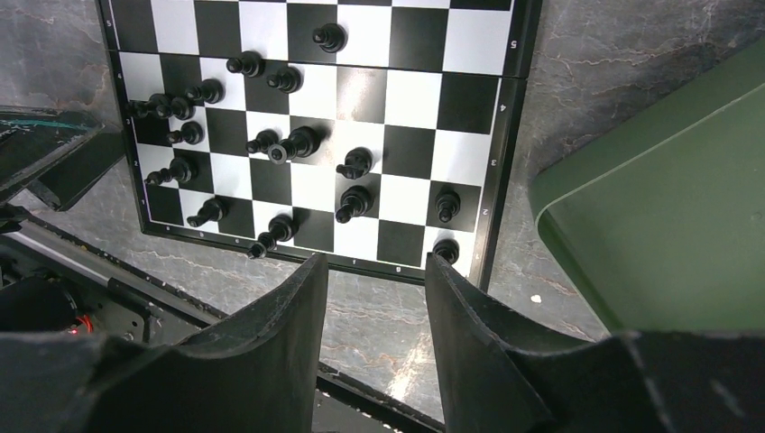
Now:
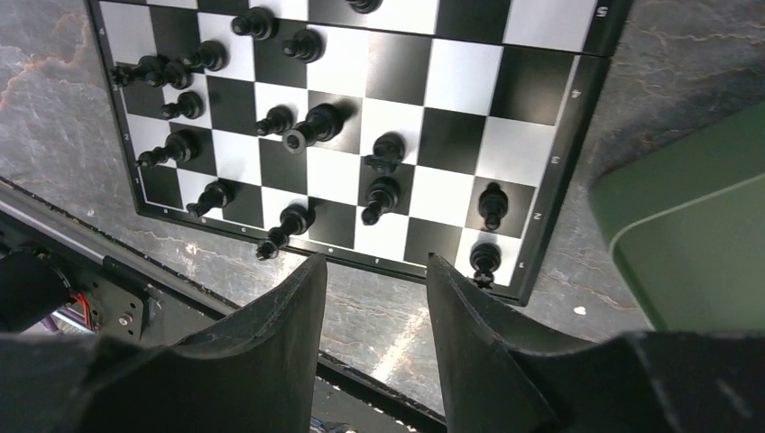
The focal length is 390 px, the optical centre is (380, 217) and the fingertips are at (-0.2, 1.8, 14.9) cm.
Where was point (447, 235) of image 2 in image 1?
[412, 234]
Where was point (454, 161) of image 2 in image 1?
[412, 168]
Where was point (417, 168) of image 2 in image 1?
[382, 176]
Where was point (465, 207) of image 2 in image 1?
[424, 207]
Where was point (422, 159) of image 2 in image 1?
[386, 168]
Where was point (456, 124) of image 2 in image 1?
[411, 138]
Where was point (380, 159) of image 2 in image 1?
[349, 167]
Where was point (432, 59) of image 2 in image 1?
[388, 86]
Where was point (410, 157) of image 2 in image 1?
[376, 167]
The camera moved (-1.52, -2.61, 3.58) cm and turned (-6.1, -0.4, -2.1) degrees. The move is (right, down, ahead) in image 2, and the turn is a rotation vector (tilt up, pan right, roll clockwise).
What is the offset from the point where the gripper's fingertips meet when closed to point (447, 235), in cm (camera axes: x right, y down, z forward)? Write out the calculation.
Match in image 1: (412, 234)
Lens distortion: small
With the camera's turn undone = (412, 234) rotated by (6.1, 0.4, 2.1) degrees = (415, 194)
Parallax in y = 194 − 235 = -41 px
Pixels from centre = 194 − 217 = -23 px
Depth = (focal length × move down − pixels from centre × move ahead) / parallax = (390 × (-2.61) − (-23) × 3.58) / (-41) = (-1017.9 − (-82.34)) / (-41) = -935.56 / (-41) = 22.8 cm
Right of the camera = (x − centre x) × depth / focal length = (447 − 380) × 22.8 / 390 = 3.9 cm
Down from the camera = (y − centre y) × depth / focal length = (235 − 217) × 22.8 / 390 = 1.1 cm
Offset = (right, down, depth) − fingertips = (3.9, 1.1, 22.8) − (-0.2, 1.8, 14.9) = (4.1, -0.7, 7.9) cm
Between the fingers? no
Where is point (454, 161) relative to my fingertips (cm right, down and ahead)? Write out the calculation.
Match in image 1: (412, 168)
Lens distortion: small
With the camera's turn undone = (412, 168) rotated by (6.1, 0.4, 2.1) degrees = (418, 126)
Parallax in x = 418 − 454 = -36 px
Pixels from centre = 418 − 380 = 38 px
Depth = (focal length × move right − pixels from centre × move ahead) / parallax = (390 × (-1.52) − 38 × 3.58) / (-36) = (-592.8 − 136.04) / (-36) = -728.84 / (-36) = 20.2 cm
Right of the camera = (x − centre x) × depth / focal length = (454 − 380) × 20.2 / 390 = 3.8 cm
Down from the camera = (y − centre y) × depth / focal length = (161 − 217) × 20.2 / 390 = -2.9 cm
Offset = (right, down, depth) − fingertips = (3.8, -2.9, 20.2) − (-0.2, 1.8, 14.9) = (4.0, -4.7, 5.3) cm
Between the fingers? no
